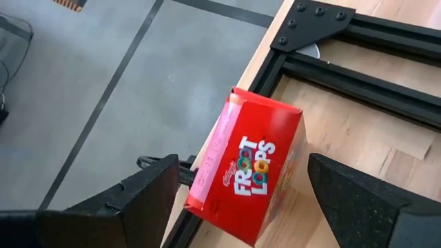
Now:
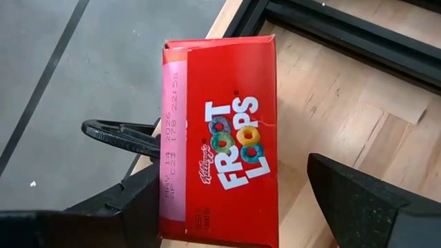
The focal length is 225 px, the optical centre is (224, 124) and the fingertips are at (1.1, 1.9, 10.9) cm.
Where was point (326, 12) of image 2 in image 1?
[333, 69]
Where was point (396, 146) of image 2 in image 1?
[406, 179]
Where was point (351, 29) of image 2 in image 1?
[354, 81]
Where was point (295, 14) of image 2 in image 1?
[306, 71]
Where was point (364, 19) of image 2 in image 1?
[366, 74]
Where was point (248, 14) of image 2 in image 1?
[268, 71]
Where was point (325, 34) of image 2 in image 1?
[332, 85]
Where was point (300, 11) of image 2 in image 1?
[310, 68]
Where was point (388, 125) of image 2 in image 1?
[397, 160]
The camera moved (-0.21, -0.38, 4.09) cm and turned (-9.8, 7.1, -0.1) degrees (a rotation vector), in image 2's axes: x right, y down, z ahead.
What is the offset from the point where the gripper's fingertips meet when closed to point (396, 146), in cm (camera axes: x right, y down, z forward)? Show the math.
Match in image 1: (406, 179)
Lens distortion: small
Corrected for the turn = (406, 179) rotated by (9.8, -7.1, 0.1) degrees = (360, 137)
Disparity in x = 360 − 396 = -36 px
Pixels from centre = 360 − 224 = 136 px
Depth = (focal length × move right − pixels from centre × move ahead) / disparity = (225 × (-0.21) − 136 × 4.09) / (-36) = (-47.25 − 556.24) / (-36) = -603.49 / (-36) = 16.8 cm
Right of the camera ≈ 13.0 cm
Down from the camera ≈ 1.7 cm
Offset = (right, down, depth) − fingertips = (13.0, 1.7, 16.8) − (1.1, 1.9, 10.9) = (11.9, -0.2, 5.9) cm
Between the fingers? no
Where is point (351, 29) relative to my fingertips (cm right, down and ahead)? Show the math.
Match in image 1: (354, 81)
Lens distortion: small
Corrected for the turn = (354, 81) rotated by (9.8, -7.1, 0.1) degrees = (324, 44)
Disparity in x = 324 − 351 = -27 px
Pixels from centre = 324 − 224 = 100 px
Depth = (focal length × move right − pixels from centre × move ahead) / disparity = (225 × (-0.21) − 100 × 4.09) / (-27) = (-47.25 − 409) / (-27) = -456.25 / (-27) = 16.9 cm
Right of the camera ≈ 9.7 cm
Down from the camera ≈ -7.2 cm
Offset = (right, down, depth) − fingertips = (9.7, -7.2, 16.9) − (1.1, 1.9, 10.9) = (8.6, -9.1, 6.0) cm
Between the fingers? no
